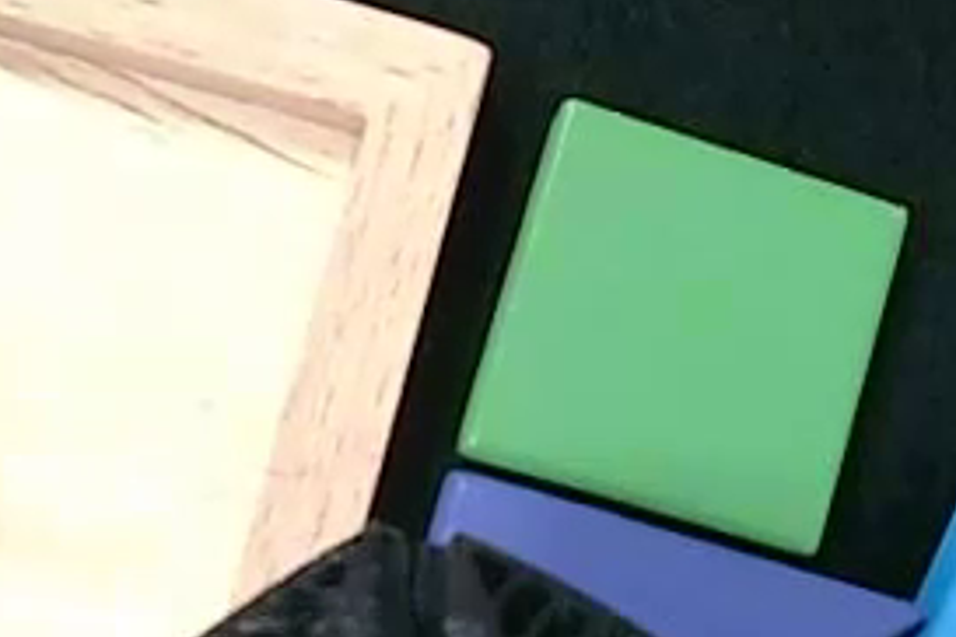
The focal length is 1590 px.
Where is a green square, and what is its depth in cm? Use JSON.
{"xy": [691, 295], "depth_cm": 15.0}
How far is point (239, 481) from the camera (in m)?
0.149
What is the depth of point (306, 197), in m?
0.152
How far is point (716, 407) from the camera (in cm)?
15.0
